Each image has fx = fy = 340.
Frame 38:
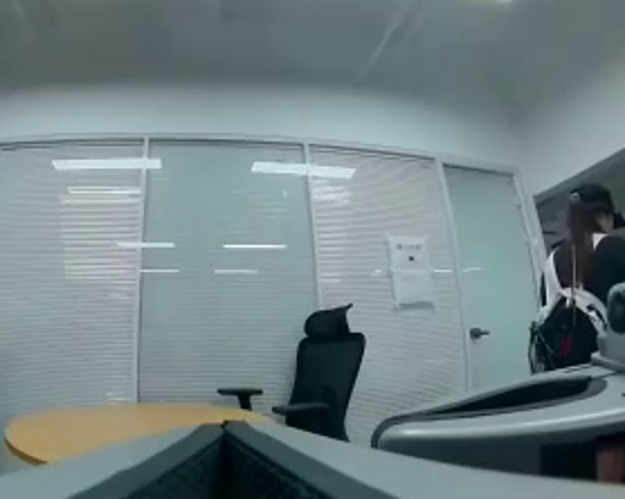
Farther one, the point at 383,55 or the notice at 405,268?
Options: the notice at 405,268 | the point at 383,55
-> the point at 383,55
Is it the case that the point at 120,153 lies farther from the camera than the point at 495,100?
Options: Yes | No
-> No
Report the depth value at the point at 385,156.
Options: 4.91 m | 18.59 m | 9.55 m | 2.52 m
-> 2.52 m
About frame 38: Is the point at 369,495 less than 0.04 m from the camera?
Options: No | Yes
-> No
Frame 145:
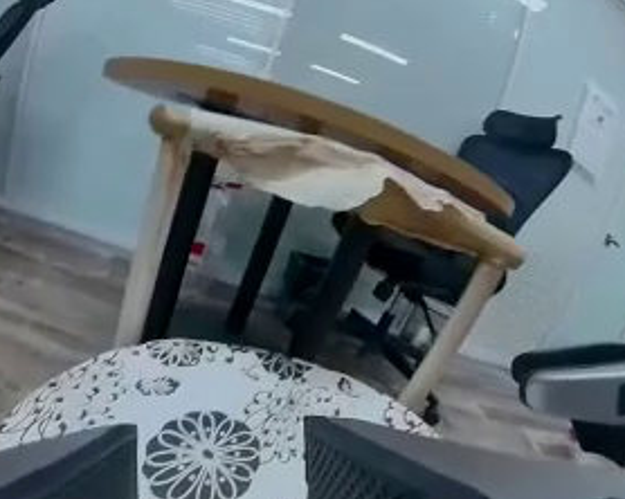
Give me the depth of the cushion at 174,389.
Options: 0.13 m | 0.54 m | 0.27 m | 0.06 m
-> 0.27 m
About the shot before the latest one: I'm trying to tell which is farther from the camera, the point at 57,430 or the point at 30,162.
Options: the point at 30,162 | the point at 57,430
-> the point at 30,162
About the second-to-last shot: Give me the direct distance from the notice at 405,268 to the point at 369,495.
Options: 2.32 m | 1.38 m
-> 2.32 m
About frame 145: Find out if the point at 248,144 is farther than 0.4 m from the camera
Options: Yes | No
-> No
